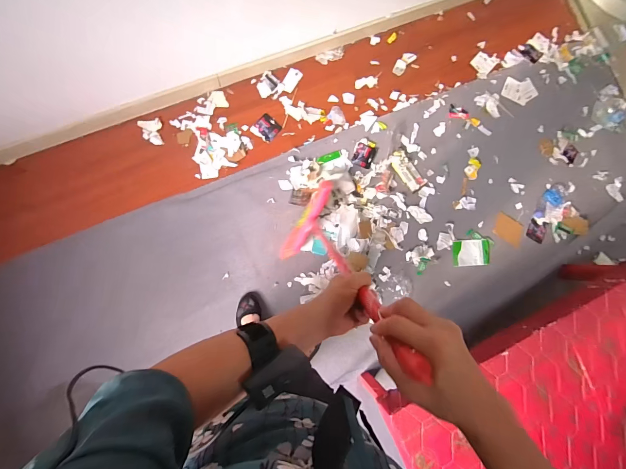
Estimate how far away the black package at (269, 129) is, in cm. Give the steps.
Opposite edges: (258, 119), (276, 136)
True size ≈ 11.0 cm
Apparent size = √((276 - 258)² + (136 - 119)²) = 25 px
Focal length ≈ 310 px
Distance from the camera = focal length × true size / apparent size = 310 × 11.0 / 25 = 136.4 cm
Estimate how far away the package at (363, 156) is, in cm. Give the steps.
Opposite edges: (370, 141), (361, 168)
True size ≈ 12.9 cm
Apparent size = √((370 - 361)² + (168 - 141)²) = 28 px
Distance from the camera = focal length × true size / apparent size = 310 × 12.9 / 28 = 142.8 cm
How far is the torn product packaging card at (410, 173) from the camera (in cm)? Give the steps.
Opposite edges: (393, 152), (420, 188)
True size ≈ 21.1 cm
Apparent size = √((420 - 393)² + (188 - 152)²) = 45 px
Distance from the camera = focal length × true size / apparent size = 310 × 21.1 / 45 = 145.4 cm
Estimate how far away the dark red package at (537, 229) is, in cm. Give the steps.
Opposite edges: (544, 222), (536, 242)
True size ≈ 11.3 cm
Apparent size = √((544 - 536)² + (242 - 222)²) = 22 px
Distance from the camera = focal length × true size / apparent size = 310 × 11.3 / 22 = 159.2 cm
